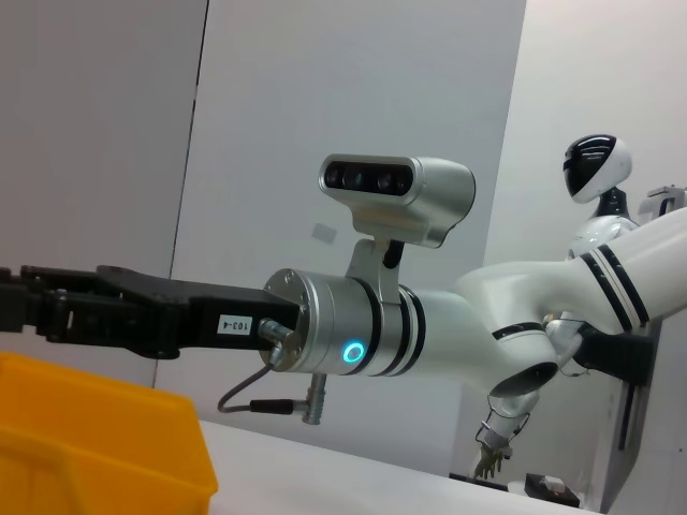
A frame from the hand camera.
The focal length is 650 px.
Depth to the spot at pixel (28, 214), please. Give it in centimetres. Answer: 58.6 cm.
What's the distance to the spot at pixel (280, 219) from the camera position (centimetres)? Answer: 84.7 cm.
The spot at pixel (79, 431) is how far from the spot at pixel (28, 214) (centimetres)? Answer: 20.0 cm.
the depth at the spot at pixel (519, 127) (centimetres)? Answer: 246.5 cm.
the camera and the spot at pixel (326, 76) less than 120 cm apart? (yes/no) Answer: Yes.
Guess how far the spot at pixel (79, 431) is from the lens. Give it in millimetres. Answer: 529 mm.
